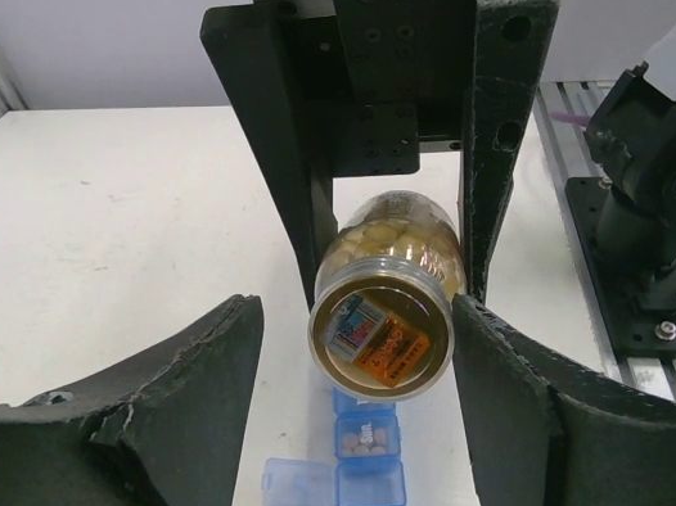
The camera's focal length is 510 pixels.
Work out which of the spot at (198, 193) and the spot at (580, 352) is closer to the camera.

the spot at (580, 352)

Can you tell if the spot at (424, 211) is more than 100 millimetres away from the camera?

yes

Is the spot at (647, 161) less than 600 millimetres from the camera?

yes

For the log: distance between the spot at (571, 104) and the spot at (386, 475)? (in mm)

approximately 498 millimetres

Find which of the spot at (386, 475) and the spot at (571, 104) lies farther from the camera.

the spot at (571, 104)

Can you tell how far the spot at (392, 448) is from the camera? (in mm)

approximately 295 millimetres

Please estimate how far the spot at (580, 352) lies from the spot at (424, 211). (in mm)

approximately 230 millimetres

